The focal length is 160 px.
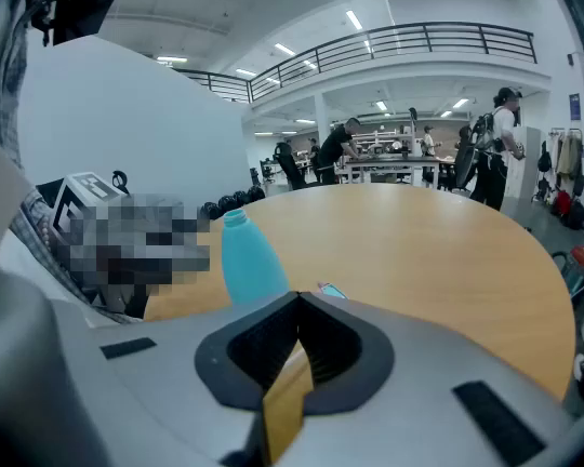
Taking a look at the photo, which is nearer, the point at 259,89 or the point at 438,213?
the point at 438,213

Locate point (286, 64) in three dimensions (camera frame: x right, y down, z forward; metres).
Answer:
(-0.198, -4.340, 2.937)

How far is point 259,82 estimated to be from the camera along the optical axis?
137.03 inches

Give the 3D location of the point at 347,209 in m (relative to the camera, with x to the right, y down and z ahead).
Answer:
(0.182, -0.078, 0.513)

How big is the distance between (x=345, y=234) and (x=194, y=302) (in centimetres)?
33.2

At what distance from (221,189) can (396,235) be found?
2797mm

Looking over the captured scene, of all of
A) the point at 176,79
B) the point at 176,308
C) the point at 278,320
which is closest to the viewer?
the point at 278,320

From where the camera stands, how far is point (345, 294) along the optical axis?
0.718 feet

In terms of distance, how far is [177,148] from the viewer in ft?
6.071

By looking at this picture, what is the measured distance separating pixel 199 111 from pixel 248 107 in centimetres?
263.2

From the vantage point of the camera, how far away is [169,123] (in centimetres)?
164.3

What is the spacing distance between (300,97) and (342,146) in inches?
95.53

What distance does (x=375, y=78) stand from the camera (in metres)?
2.204

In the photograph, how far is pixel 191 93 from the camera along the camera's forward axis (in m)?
1.778

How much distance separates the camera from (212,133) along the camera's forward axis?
2268 millimetres

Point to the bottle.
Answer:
[251, 258]

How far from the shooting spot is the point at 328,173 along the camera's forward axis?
220.8 centimetres

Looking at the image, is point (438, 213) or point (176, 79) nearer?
point (438, 213)
